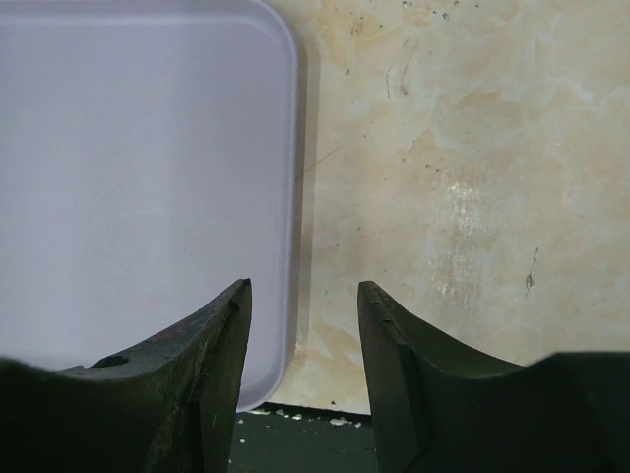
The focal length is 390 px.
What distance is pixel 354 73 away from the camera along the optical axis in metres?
0.199

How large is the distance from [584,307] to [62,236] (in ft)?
0.970

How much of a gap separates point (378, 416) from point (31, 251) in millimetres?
232

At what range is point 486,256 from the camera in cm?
20.1

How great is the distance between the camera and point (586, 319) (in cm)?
19.8

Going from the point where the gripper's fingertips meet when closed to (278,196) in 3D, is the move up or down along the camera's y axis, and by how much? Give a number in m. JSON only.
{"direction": "up", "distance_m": 0.044}

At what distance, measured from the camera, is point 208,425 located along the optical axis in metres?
0.088

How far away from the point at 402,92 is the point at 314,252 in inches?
3.76

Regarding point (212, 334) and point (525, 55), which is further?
point (525, 55)

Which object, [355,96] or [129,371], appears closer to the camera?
[129,371]

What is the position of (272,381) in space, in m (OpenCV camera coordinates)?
(-0.024, 0.079, 0.216)

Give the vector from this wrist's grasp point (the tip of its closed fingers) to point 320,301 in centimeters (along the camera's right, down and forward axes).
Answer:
(0.7, 1.4, 6.6)

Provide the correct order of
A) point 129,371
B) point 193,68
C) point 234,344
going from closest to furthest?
point 129,371 → point 234,344 → point 193,68

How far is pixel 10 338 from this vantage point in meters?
0.243

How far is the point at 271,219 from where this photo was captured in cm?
21.2

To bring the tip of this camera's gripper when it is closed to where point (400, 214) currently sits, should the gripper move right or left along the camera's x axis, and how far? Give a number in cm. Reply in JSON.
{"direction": "right", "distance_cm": 4.9}

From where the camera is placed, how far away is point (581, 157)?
0.189m

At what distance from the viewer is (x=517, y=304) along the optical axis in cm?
20.1

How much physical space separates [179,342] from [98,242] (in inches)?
6.73

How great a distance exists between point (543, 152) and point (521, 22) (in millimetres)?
64

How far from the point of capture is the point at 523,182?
0.638 feet

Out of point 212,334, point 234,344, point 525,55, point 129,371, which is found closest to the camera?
point 129,371

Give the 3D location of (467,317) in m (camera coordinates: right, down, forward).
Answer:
(0.081, 0.042, 0.206)

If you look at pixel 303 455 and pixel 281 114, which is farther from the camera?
pixel 303 455

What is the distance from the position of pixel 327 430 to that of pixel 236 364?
0.125m

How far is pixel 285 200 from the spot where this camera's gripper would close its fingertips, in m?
0.074

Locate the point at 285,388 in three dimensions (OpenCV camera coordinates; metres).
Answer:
(-0.017, 0.087, 0.224)
